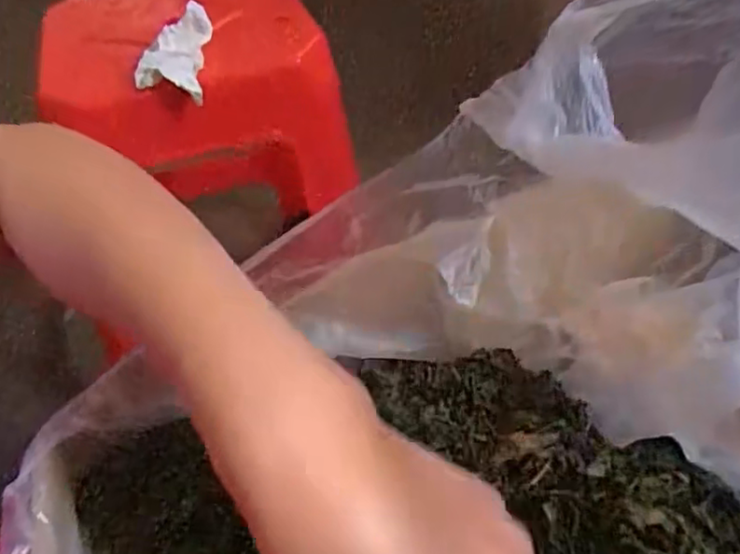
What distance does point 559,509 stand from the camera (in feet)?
0.874

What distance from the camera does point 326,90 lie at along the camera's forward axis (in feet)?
2.131

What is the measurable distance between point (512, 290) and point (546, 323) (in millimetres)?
19

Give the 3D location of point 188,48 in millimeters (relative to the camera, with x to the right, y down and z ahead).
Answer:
(-169, -213, 576)

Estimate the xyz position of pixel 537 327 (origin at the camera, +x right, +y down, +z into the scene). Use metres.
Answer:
(0.072, 0.022, 0.284)

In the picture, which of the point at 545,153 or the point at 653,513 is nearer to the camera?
the point at 545,153

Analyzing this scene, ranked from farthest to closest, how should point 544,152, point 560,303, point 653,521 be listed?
point 560,303
point 653,521
point 544,152

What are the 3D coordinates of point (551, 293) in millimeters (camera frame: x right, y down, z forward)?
(78, 7, 285)

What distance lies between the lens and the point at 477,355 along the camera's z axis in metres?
0.302

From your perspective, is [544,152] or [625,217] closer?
[544,152]

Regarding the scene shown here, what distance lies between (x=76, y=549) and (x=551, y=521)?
7.58 inches

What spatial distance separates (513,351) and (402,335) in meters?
0.050

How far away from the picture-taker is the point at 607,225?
0.929ft

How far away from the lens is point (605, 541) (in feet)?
0.846

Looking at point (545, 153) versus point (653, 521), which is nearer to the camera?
point (545, 153)

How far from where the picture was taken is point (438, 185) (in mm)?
308

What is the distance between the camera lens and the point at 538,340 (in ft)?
0.942

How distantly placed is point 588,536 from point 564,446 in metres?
0.035

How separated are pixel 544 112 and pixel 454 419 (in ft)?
0.448

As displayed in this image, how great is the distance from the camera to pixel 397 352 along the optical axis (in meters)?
0.310

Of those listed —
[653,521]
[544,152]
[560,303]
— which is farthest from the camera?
[560,303]

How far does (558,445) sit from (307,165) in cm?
49.1

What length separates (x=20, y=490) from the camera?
0.260 meters
